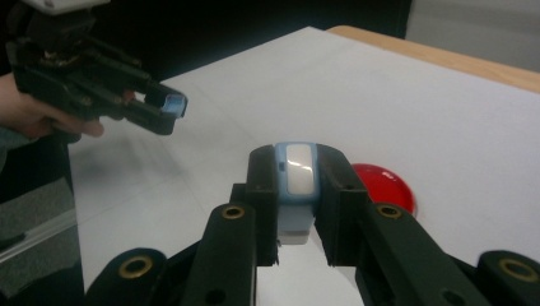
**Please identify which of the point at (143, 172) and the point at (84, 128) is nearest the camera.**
the point at (84, 128)

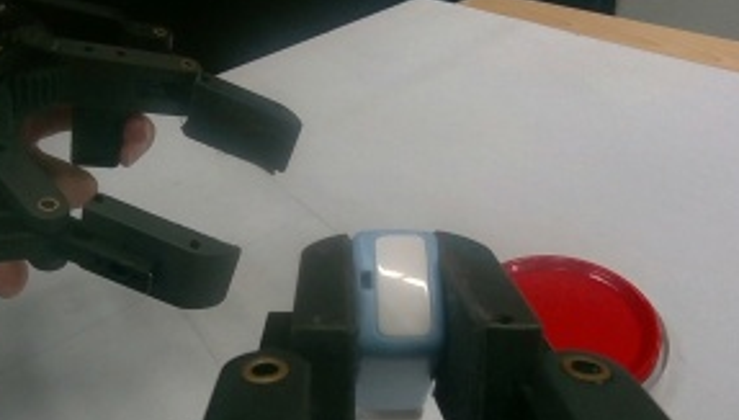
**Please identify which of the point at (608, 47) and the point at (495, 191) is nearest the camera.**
the point at (495, 191)

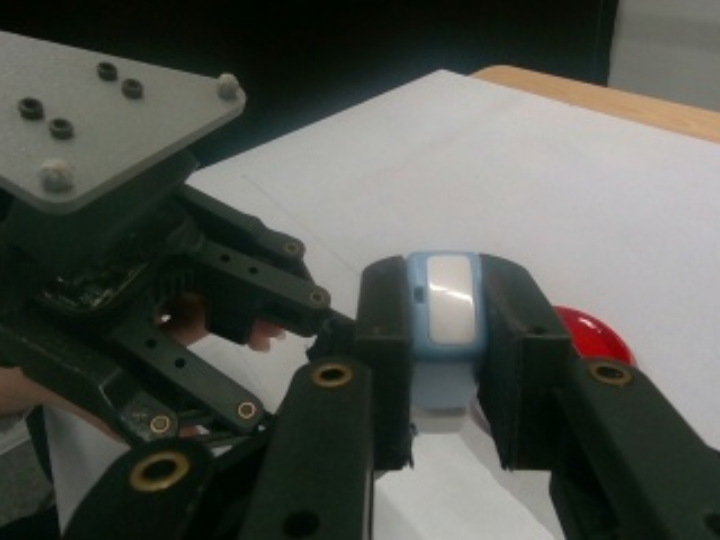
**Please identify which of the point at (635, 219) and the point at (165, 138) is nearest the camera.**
the point at (165, 138)

